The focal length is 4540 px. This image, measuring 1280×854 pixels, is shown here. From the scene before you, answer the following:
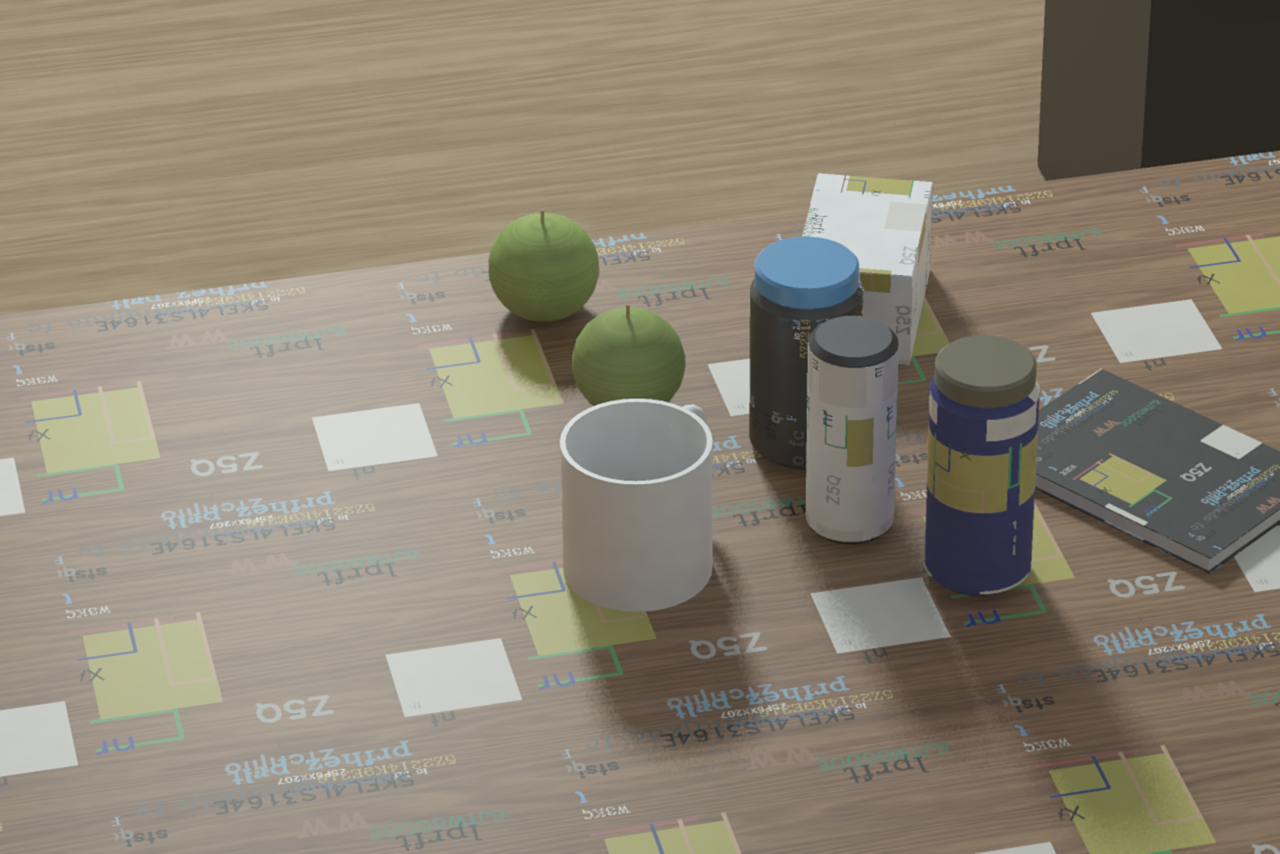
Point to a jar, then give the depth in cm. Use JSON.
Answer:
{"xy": [783, 330], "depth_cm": 272.9}

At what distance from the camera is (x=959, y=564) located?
2661 mm

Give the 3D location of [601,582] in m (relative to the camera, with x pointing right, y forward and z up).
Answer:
(-0.023, 2.663, -0.091)

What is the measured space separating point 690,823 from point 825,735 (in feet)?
0.36

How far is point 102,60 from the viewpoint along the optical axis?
4726 mm

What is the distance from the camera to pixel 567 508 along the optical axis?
2659 millimetres

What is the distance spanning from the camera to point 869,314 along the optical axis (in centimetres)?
286.8

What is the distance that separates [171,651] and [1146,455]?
0.61m

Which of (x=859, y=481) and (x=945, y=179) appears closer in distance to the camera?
(x=859, y=481)

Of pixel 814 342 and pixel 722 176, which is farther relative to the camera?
pixel 722 176

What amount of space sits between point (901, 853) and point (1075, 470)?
0.37 meters

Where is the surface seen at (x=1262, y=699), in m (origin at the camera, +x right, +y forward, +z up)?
(0.355, 2.593, -0.156)

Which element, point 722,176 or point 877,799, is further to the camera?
point 722,176

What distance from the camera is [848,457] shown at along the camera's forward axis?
2683 millimetres

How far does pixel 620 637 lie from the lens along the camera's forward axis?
8.685 feet

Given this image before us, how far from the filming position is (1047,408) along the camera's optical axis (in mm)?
2821

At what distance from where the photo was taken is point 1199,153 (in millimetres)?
4194

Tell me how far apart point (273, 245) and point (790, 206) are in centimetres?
50.9
